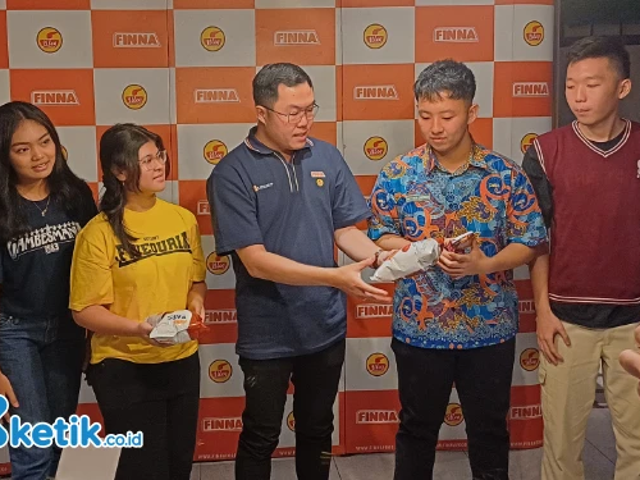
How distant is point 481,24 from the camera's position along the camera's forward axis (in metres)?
2.90

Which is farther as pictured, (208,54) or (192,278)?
(208,54)

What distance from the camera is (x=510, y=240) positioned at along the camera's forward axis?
2.44 metres

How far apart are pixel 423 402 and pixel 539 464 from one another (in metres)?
0.86

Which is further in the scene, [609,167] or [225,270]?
[225,270]

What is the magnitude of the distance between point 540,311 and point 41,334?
59.6 inches

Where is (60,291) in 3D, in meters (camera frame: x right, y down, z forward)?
(-0.75, 0.15, 2.31)

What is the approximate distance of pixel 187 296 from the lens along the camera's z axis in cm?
237

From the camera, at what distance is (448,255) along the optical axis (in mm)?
2282

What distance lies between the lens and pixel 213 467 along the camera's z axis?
120 inches

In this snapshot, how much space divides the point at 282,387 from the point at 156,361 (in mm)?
400

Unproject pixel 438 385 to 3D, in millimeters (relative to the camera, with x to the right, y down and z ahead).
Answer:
(358, 441, 2446)

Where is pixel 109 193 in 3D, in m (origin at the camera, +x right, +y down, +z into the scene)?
(-0.60, -0.13, 2.29)

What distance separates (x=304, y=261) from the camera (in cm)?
241

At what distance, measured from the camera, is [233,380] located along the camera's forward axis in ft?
9.91

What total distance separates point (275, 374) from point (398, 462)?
1.62 feet

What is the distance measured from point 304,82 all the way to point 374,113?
59 cm

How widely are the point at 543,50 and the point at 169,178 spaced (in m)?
1.43

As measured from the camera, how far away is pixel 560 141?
99.4 inches

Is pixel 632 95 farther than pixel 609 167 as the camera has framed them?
Yes

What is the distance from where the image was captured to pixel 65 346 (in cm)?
234
